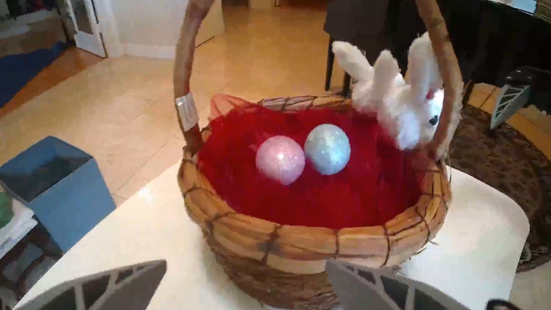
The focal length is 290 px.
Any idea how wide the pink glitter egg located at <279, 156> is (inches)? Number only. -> 1.5
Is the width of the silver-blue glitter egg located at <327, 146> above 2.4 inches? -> no
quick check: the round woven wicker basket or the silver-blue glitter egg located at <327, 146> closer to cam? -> round woven wicker basket
